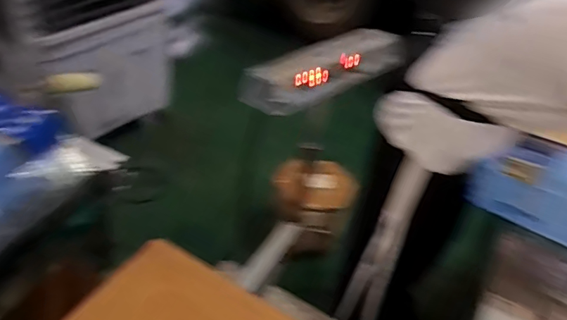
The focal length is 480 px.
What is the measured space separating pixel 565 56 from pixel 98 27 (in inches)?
58.63

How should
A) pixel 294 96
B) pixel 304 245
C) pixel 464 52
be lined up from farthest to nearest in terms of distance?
pixel 304 245, pixel 464 52, pixel 294 96

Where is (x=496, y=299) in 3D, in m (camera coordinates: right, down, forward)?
(0.389, 0.255, 0.908)

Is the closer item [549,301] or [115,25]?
[549,301]

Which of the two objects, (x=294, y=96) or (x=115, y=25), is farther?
(x=115, y=25)

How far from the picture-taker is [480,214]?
1.39 meters

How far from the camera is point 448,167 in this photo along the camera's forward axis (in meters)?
1.06

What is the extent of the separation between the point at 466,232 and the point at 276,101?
96.6 centimetres

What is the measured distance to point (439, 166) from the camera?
1061mm

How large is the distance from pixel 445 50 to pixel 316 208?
32.74 inches

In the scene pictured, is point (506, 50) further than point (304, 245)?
No

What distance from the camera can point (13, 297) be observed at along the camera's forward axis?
1.08 meters

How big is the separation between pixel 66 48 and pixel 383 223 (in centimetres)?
118.5

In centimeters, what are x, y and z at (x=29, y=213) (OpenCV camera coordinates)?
(-37.9, 8.0, 69.9)

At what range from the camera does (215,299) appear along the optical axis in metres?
0.65

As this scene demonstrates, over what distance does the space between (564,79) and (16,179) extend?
895 millimetres

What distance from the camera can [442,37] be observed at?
1053 millimetres

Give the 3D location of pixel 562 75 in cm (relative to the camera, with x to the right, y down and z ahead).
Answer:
(47.8, -14.6, 83.9)

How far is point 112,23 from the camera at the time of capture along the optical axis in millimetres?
1775

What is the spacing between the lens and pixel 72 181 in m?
0.72

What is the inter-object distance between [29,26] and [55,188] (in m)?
0.91

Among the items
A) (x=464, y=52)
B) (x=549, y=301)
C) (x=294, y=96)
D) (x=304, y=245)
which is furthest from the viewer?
(x=304, y=245)

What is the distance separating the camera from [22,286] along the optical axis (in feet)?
3.55
